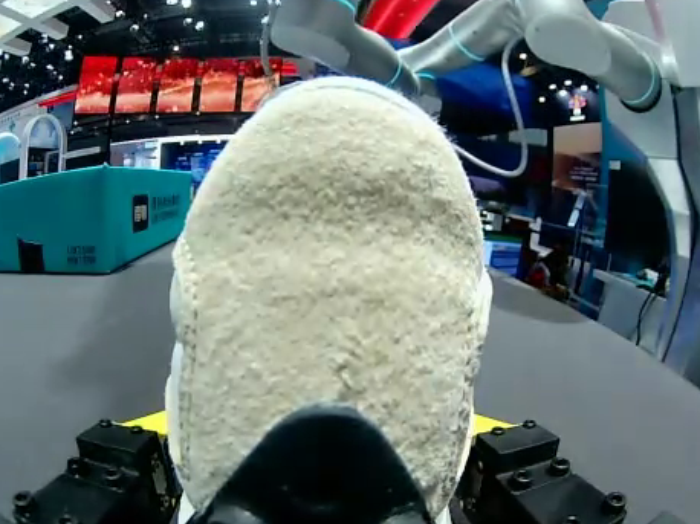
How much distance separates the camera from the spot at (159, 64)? Close to 408.1 centimeters.
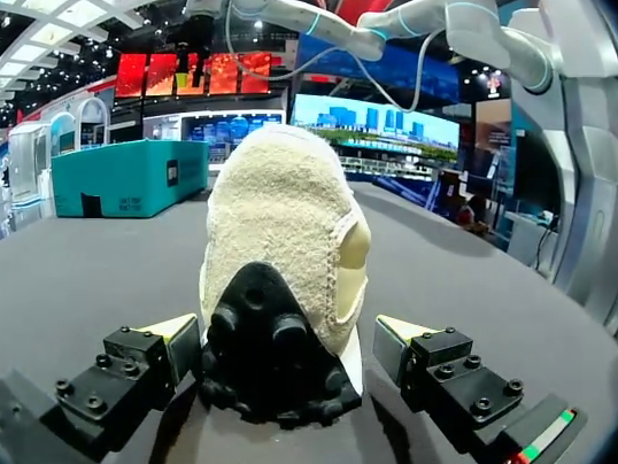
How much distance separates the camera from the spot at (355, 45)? Close to 54.8 centimeters.
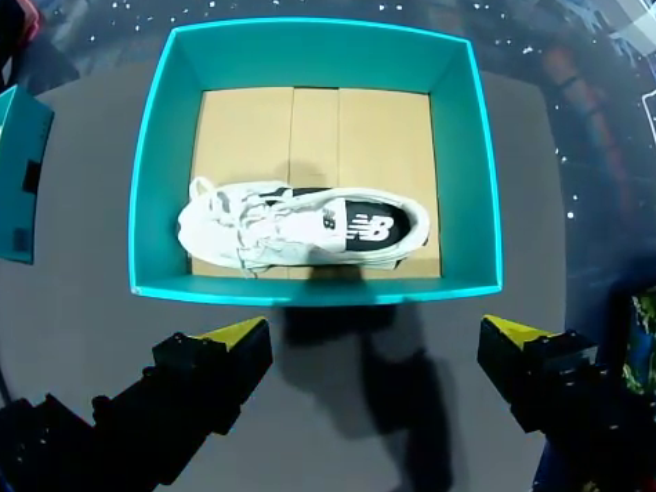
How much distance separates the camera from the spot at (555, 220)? Close to 41.5 centimeters.
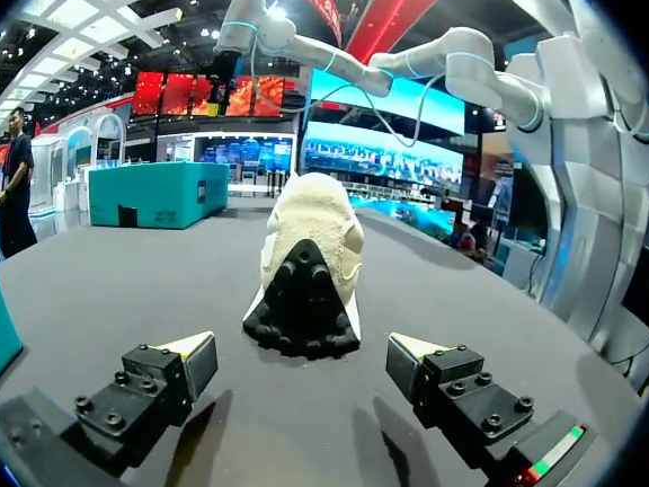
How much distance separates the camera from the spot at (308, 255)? Close to 13.9 centimeters.
